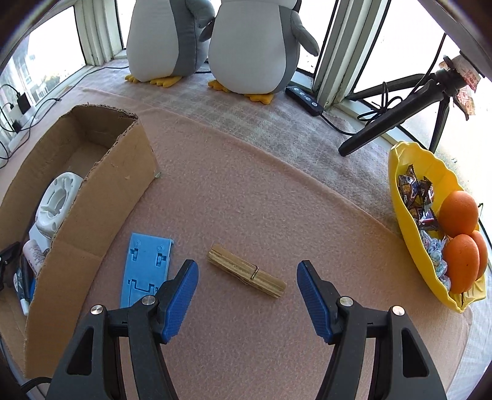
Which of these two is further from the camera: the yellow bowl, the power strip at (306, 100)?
the power strip
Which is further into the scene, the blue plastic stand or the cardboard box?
the cardboard box
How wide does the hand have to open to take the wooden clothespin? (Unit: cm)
1.3 cm
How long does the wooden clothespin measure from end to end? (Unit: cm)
6.0 cm
